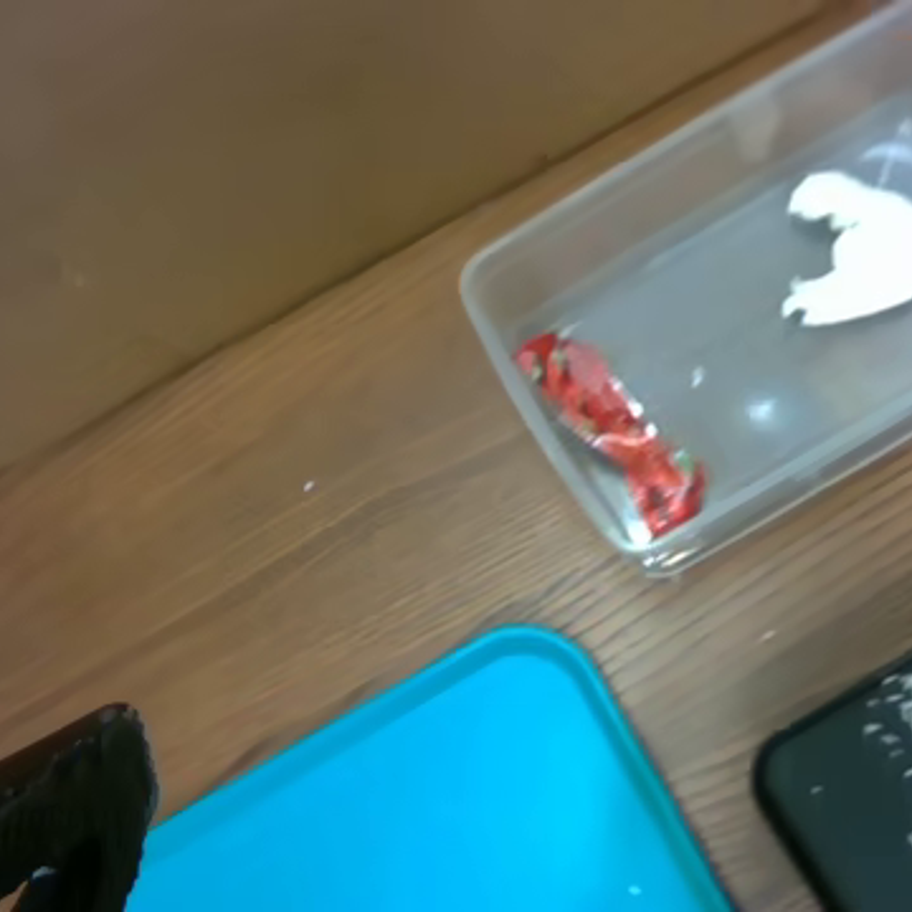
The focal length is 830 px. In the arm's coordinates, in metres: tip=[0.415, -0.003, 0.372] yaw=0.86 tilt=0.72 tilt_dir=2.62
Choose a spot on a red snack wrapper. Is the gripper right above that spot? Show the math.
Red snack wrapper: at (561, 363)
Going straight down, the gripper lands at: (656, 701)
Offset right in the image ≈ -0.046 m
Offset up in the image ≈ 0.186 m
Image right, in the arm's axes = (cos(yaw), sin(yaw)) = (cos(0.86), sin(0.86)) = (0.652, 0.758)
Image up, in the arm's axes = (-sin(yaw), cos(yaw)) = (-0.758, 0.652)
Move = offset right × image right + offset up × image up = -0.046 × (0.652, 0.758) + 0.186 × (-0.758, 0.652) = (-0.171, 0.086) m
Target = tip + move = (0.415, -0.003) + (-0.171, 0.086) = (0.244, 0.083) m
Length of the move = √((-0.171)² + 0.086²) = 0.191 m
Lined up (within 0.02 m)? 0.191 ≥ 0.02, so no
